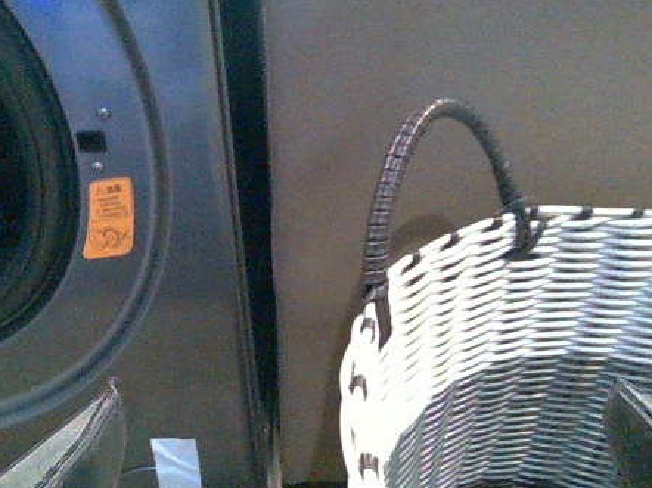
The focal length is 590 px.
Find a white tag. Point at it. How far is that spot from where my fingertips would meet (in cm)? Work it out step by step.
Where the fingertips would meet: pixel (347, 399), depth ≈ 10.0 cm
White tag: pixel (179, 465), depth ≈ 52.3 cm
Forward = object depth − fingertip depth = 52.3 − 10.0 = 42.3 cm
Right of the fingertips ≈ -11.7 cm
Down from the fingertips ≈ 15.4 cm
Distance = √(forward² + right² + down²) = √(42.3² + (-11.7)² + 15.4²) = 46.5 cm
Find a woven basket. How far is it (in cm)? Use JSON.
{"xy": [537, 335], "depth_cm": 41.5}
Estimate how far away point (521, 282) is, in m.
0.392
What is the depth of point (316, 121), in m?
0.367
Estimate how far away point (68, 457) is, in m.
0.081
